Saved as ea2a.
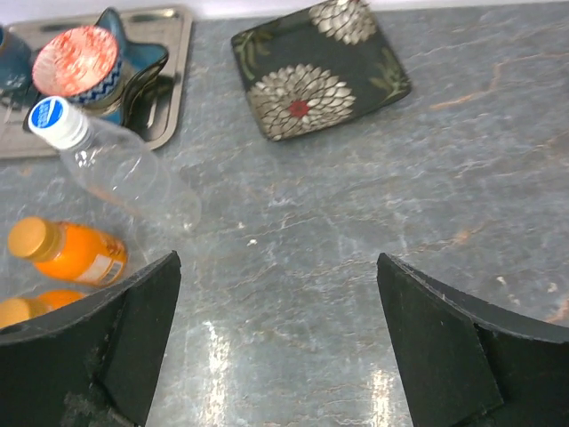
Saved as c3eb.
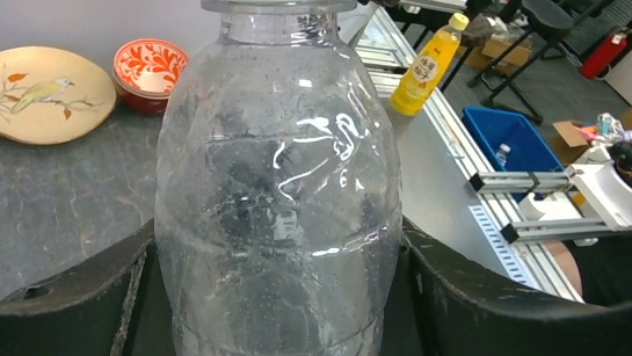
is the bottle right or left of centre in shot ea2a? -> left
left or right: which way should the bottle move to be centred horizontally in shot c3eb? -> left
